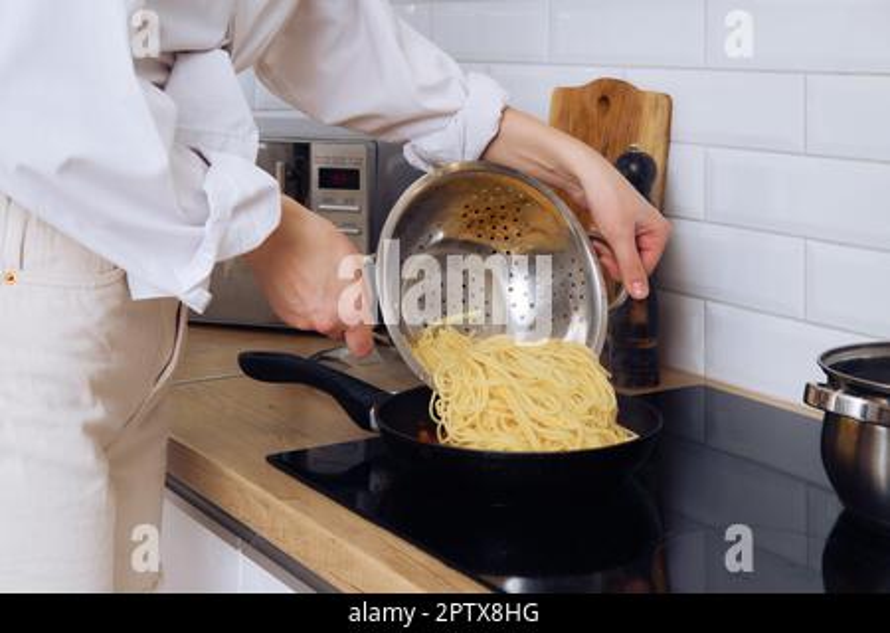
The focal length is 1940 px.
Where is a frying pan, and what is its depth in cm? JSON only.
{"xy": [465, 463], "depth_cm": 163.7}
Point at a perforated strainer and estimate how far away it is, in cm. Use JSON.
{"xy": [483, 281], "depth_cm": 192.7}
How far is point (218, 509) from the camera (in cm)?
182.5
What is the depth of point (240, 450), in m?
1.841
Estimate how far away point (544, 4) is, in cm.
224.1
